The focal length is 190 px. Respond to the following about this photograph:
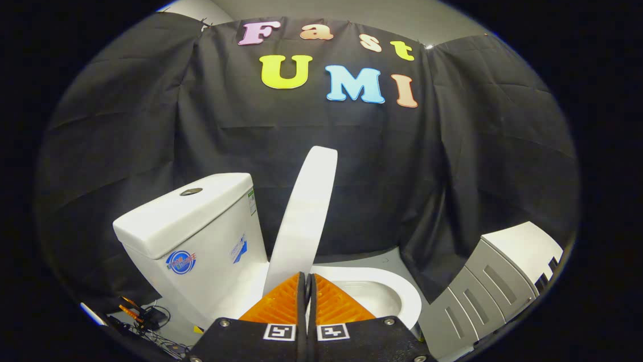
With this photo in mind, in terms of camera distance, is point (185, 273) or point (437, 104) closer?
point (185, 273)

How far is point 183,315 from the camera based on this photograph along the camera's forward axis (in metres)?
0.142

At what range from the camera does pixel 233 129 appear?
97.3 centimetres

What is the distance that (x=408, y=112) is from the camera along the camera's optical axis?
113.5cm

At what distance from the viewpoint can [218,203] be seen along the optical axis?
0.292 meters

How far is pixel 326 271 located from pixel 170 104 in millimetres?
1235

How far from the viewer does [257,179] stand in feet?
3.443

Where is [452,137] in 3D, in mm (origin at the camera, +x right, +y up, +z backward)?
(850, 344, -964)

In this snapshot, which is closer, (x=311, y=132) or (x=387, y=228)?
(x=311, y=132)

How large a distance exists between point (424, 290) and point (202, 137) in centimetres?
176.0

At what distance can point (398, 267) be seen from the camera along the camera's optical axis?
1061 mm

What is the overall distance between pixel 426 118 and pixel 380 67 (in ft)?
1.792

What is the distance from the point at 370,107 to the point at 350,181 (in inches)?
22.54

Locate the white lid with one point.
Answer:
(306,212)

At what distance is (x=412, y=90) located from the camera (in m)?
1.113

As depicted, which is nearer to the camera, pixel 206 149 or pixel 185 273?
pixel 185 273

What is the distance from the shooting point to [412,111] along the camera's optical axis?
3.732 ft

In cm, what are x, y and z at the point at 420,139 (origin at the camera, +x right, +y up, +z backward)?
(71.1, 35.2, -118.2)
